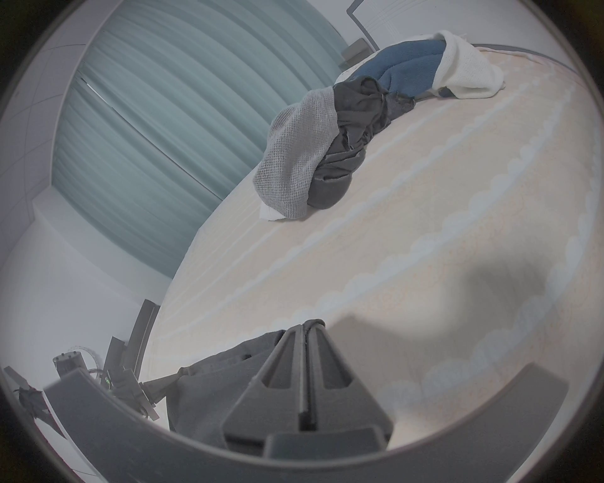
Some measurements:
I need to know which is nearer the camera, pixel <435, 187> or pixel <217, 240>.
=> Pixel <435, 187>.
the depth at pixel <424, 321>?
=> Around 75 mm.
is pixel <192, 192> nearer to camera compared to pixel <356, 198>
Write 1 for yes and 0 for no.
=> 0
Tell me how far into the scene pixel <224, 227> sits, measured from the camera.
=> Around 556 mm.
Compute the depth of pixel <283, 210> in camera coordinates.
=> Around 206 mm.
How much is the distance from pixel <356, 198> to pixel <435, 187>?
=> Around 82 mm.
Tell me the distance between pixel <224, 227> and pixel <217, 240>.
=> Around 53 mm.
